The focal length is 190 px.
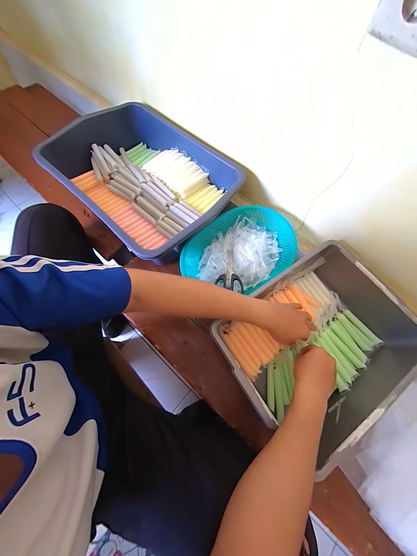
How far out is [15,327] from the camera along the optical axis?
19.9cm

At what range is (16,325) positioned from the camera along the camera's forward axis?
199mm

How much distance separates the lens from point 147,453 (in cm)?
36.3

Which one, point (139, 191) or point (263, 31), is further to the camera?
point (263, 31)

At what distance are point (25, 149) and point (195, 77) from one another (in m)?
0.754

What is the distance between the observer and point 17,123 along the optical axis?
2.573 ft

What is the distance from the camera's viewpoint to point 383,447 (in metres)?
0.416

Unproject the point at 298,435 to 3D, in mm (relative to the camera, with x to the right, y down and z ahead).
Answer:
(129, 225, 277)

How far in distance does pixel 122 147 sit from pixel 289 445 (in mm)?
878

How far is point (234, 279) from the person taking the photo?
19.89 inches

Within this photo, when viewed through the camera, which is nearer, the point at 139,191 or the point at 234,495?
the point at 234,495

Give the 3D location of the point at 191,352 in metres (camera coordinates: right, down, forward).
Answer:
(-0.043, 0.188, 0.487)

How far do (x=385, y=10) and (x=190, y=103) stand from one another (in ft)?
2.588

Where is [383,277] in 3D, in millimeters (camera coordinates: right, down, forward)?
(443, 0, 490)

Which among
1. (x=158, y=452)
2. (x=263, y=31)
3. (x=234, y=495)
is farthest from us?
(x=263, y=31)

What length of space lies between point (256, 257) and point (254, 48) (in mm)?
853

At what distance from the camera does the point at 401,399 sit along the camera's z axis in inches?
17.91

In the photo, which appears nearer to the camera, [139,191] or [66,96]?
[139,191]

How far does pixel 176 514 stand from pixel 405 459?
472 mm

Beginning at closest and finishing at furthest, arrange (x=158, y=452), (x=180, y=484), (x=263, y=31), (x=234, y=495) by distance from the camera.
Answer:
(x=234, y=495) < (x=180, y=484) < (x=158, y=452) < (x=263, y=31)

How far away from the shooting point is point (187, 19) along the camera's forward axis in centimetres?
47.5

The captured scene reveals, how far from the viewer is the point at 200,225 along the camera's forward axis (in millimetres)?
452

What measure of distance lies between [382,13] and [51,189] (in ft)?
2.766
